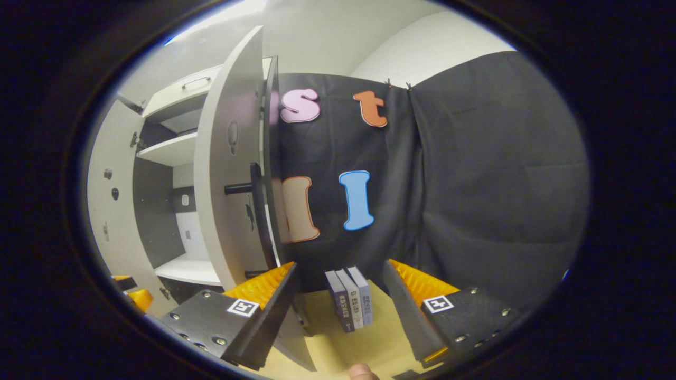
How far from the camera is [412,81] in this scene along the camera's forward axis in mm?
885

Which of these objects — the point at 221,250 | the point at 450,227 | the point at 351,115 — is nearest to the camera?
the point at 221,250

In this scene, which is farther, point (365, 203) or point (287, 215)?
point (365, 203)

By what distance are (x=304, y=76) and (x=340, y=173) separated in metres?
0.706

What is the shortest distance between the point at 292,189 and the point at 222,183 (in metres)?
0.590

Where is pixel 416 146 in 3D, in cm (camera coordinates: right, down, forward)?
(43.8, -30.0, 86.2)

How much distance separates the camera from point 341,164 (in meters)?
0.779

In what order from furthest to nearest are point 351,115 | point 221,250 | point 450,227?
1. point 351,115
2. point 450,227
3. point 221,250

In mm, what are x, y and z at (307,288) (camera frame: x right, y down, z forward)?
(-159, 540, 718)

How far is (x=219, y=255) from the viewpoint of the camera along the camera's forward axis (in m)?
0.104

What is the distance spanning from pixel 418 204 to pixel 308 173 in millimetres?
603

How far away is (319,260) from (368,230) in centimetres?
29.4

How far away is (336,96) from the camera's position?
786mm

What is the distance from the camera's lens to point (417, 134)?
859 mm

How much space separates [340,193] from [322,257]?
353 millimetres

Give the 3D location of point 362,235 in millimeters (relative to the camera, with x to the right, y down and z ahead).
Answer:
(111, 235, 803)

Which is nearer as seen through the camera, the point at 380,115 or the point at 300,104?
the point at 300,104

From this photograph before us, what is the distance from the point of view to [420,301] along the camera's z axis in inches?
2.85

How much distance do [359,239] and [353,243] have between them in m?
0.034

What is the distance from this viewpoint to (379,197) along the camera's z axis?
83.4cm

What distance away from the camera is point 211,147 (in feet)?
0.343

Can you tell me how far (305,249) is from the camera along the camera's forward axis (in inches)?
28.50

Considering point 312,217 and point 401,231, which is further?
point 401,231
